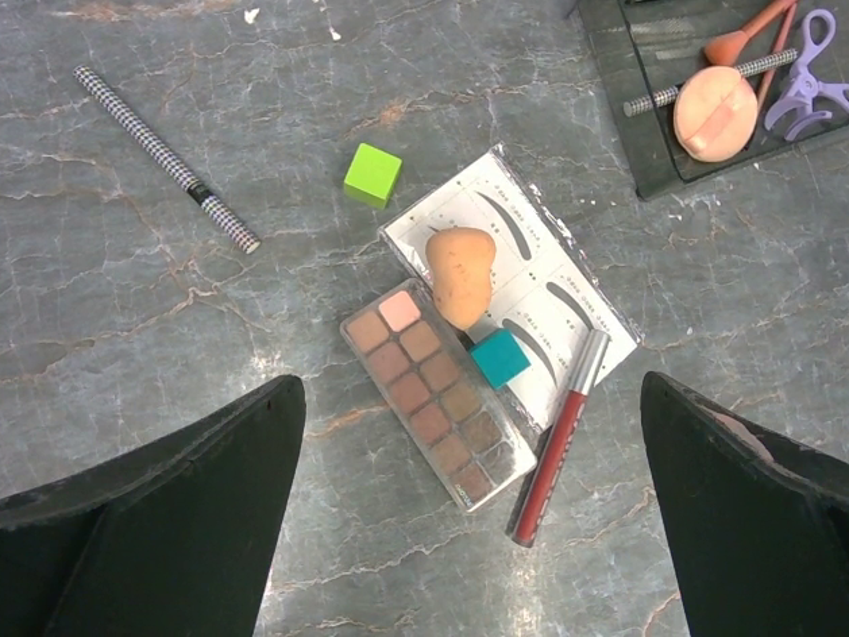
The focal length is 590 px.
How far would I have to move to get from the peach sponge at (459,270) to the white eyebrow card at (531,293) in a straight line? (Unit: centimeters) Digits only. 6.1
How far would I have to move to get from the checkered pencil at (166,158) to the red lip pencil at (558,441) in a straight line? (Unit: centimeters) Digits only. 26.5
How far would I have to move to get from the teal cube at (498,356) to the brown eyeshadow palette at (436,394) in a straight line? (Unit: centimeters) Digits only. 4.3
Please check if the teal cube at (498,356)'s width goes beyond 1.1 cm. yes
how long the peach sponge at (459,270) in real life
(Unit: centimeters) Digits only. 5.7
